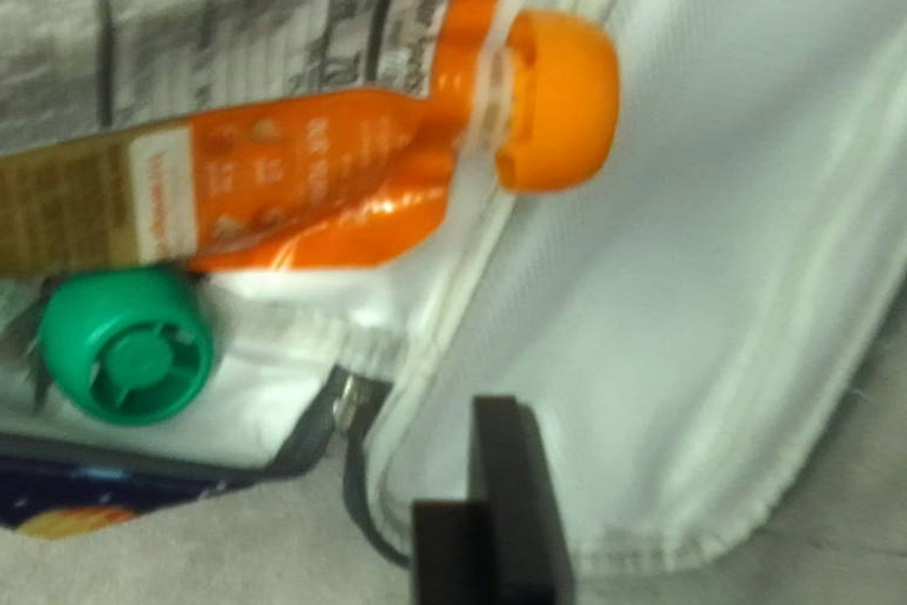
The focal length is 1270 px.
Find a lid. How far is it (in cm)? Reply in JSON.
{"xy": [557, 43], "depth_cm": 22.4}
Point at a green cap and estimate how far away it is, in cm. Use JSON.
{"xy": [123, 327], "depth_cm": 23.6}
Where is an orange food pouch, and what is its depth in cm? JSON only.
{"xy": [201, 100], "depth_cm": 21.5}
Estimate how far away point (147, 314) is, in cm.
23.5
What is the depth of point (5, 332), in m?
0.248
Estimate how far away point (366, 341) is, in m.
0.269
